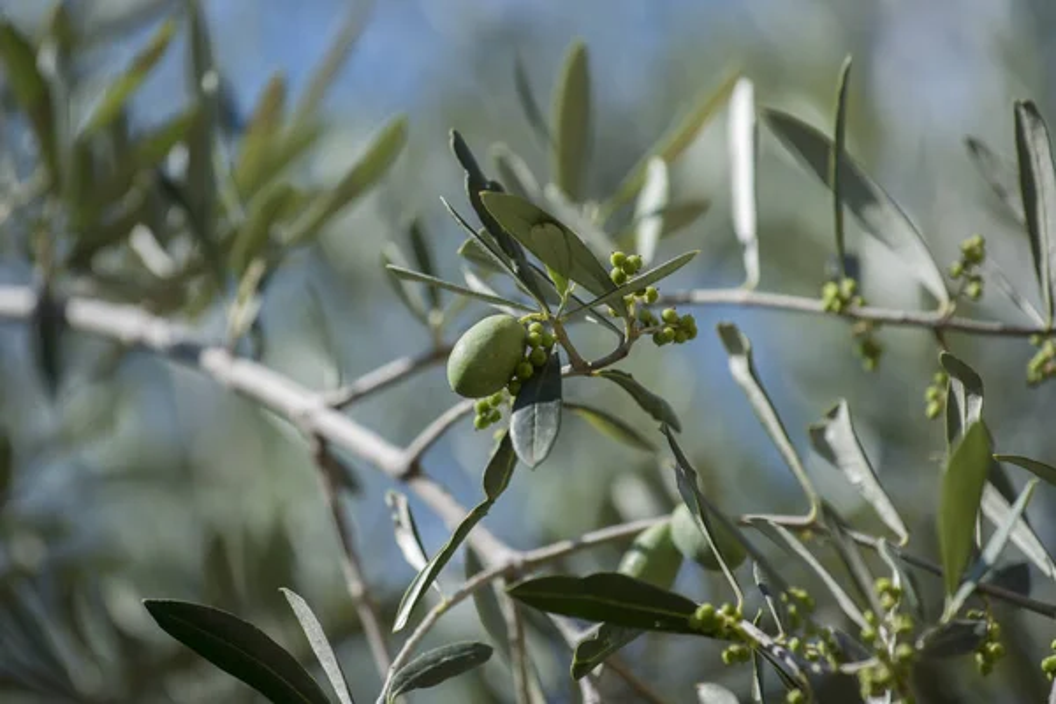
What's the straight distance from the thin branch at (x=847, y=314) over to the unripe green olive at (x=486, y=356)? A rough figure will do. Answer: Around 4 inches.
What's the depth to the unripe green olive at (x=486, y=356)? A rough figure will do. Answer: Around 13 inches.
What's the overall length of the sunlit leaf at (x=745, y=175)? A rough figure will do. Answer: 2 inches end to end.
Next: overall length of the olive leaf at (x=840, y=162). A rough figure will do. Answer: Best guess, 2 inches.
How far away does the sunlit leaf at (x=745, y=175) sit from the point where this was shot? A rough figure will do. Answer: Around 17 inches.
